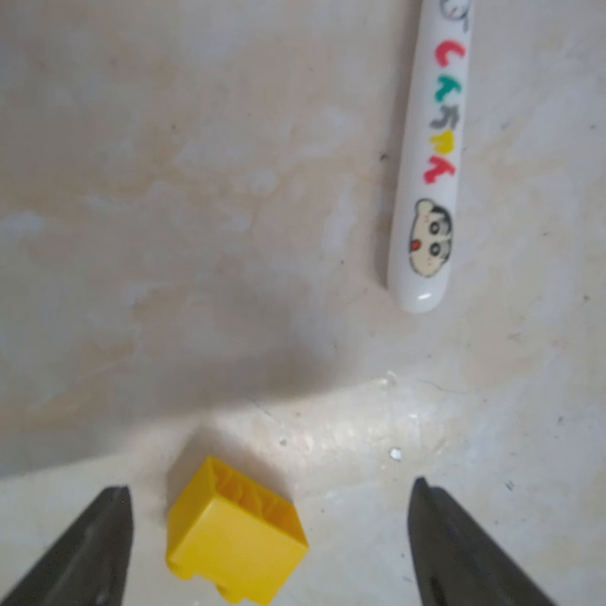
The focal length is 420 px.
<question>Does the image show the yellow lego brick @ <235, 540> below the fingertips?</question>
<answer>Yes.</answer>
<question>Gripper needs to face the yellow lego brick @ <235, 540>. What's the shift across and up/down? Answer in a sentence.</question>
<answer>To aim the arm at the yellow lego brick @ <235, 540>, jog it 0.7 centimetres left and 1.5 centimetres down.</answer>
